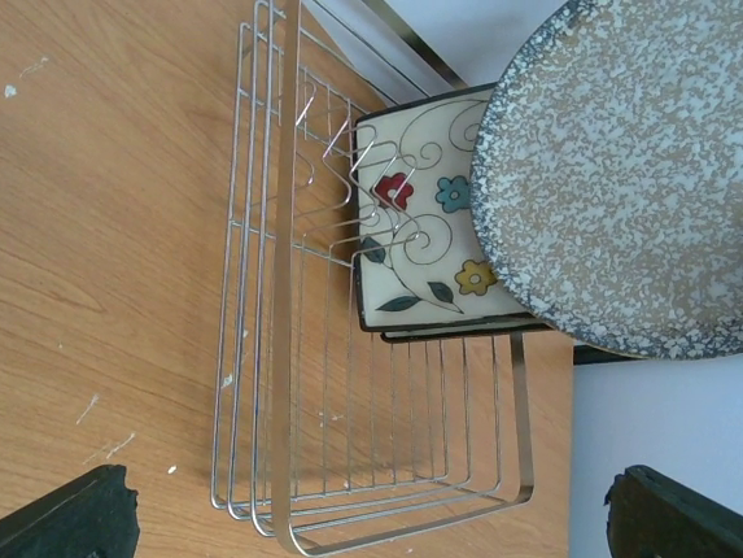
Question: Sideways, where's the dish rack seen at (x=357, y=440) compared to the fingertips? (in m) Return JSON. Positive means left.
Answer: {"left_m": 0.012}

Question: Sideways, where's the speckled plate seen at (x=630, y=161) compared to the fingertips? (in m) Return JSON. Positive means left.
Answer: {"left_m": -0.177}

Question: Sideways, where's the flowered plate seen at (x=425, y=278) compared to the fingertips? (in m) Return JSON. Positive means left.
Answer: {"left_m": -0.047}

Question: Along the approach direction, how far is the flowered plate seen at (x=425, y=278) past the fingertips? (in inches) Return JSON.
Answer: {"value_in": 13.3}

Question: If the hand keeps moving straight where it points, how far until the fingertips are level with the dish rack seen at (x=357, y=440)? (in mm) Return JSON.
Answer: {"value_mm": 301}

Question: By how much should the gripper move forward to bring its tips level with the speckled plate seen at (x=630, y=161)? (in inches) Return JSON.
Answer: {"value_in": 11.3}

